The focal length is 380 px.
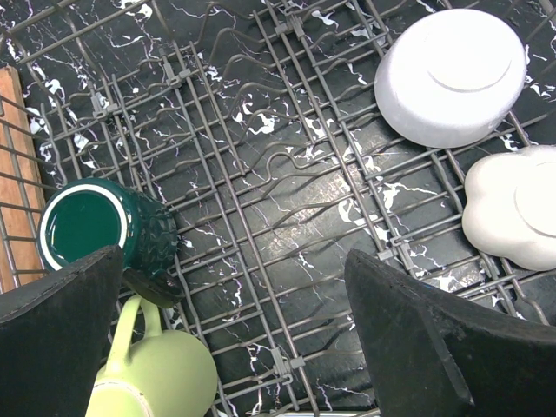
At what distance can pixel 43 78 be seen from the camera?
0.395 meters

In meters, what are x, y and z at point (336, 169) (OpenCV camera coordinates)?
(0.052, -0.035, 0.346)

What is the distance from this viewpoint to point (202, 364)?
30.3 centimetres

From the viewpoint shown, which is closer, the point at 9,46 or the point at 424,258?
the point at 424,258

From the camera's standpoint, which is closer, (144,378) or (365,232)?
(144,378)

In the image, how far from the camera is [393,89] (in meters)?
0.310

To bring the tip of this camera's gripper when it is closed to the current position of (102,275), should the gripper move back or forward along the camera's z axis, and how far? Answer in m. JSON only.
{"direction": "back", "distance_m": 0.027}

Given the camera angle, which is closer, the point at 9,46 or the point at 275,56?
the point at 275,56

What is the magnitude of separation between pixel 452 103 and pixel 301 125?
125mm

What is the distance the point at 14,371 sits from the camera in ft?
0.234

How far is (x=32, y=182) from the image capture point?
1.099 feet

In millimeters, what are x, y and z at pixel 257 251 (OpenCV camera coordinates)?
(-19, 39, 338)

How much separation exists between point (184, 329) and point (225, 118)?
20.2 centimetres

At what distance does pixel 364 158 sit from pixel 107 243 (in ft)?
0.748

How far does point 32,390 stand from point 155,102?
0.340 metres

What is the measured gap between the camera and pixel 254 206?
34.8cm

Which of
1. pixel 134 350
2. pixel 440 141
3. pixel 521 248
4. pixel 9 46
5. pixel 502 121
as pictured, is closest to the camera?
pixel 134 350

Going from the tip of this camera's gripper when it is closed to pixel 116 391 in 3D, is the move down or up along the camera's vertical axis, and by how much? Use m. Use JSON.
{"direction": "down", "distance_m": 0.095}

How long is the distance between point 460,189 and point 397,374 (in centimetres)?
26.3

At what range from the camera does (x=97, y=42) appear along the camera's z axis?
1.292 feet

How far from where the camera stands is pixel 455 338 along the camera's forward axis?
0.265 ft

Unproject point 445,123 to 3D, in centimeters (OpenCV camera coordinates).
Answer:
(12.5, -6.4, 29.8)

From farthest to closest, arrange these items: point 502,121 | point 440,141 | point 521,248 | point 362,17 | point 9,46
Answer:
1. point 9,46
2. point 362,17
3. point 502,121
4. point 440,141
5. point 521,248

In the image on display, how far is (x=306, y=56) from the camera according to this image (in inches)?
14.38

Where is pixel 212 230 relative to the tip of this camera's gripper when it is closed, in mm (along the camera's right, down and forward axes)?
(-43, 2, 200)

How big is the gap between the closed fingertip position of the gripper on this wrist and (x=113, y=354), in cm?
15.0

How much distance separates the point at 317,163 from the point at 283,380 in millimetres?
192
